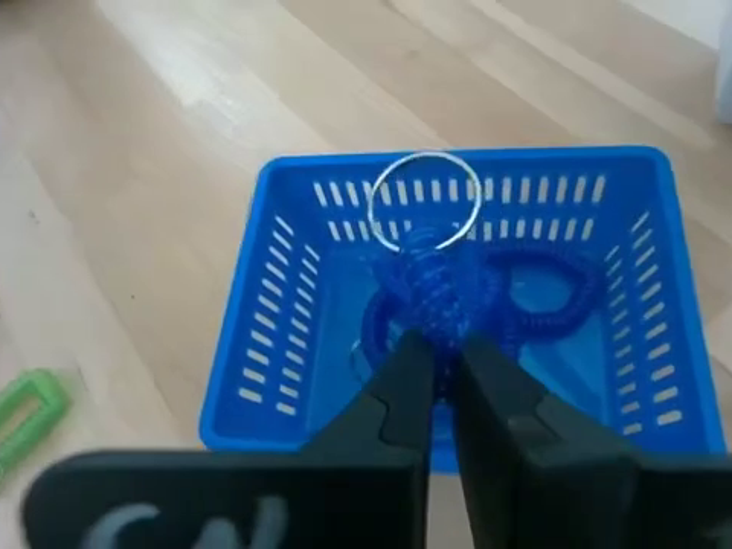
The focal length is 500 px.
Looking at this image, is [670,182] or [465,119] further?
[465,119]

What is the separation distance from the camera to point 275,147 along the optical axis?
276 millimetres

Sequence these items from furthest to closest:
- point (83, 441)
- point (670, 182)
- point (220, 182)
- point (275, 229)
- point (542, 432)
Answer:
point (220, 182), point (83, 441), point (275, 229), point (670, 182), point (542, 432)

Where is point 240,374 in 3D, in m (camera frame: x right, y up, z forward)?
(-0.042, -0.033, 0.168)

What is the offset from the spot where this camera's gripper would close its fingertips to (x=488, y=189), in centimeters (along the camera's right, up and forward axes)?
(3.2, 5.2, 8.4)

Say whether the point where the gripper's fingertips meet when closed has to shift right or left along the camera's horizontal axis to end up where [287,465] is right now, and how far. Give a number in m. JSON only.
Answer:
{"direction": "left", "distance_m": 0.023}

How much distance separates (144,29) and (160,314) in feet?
0.726

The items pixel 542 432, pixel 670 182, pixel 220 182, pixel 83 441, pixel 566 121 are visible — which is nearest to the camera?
pixel 542 432

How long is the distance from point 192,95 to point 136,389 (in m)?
0.180

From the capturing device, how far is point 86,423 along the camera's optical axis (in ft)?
0.740

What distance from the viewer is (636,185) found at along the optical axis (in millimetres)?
177

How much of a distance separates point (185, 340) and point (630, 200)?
0.658ft

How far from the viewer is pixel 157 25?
34.5 centimetres

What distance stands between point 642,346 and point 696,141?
121 millimetres

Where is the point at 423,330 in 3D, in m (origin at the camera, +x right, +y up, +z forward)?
(0.011, -0.011, 0.095)

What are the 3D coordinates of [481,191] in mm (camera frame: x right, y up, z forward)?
(45, 33, 191)

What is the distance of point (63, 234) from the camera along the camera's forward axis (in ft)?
0.913

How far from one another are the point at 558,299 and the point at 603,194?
0.151 ft

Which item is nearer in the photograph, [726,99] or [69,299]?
[726,99]

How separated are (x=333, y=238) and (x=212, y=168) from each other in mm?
95

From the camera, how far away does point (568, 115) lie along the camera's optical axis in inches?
9.66

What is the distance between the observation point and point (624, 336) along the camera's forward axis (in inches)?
7.09

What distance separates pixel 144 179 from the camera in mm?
285

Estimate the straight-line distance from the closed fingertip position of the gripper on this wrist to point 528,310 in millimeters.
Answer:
106

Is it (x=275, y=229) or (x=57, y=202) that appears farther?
(x=57, y=202)

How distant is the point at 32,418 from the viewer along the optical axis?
22.8 centimetres

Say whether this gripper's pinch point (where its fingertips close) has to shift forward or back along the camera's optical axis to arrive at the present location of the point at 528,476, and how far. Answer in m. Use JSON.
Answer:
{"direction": "back", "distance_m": 0.051}
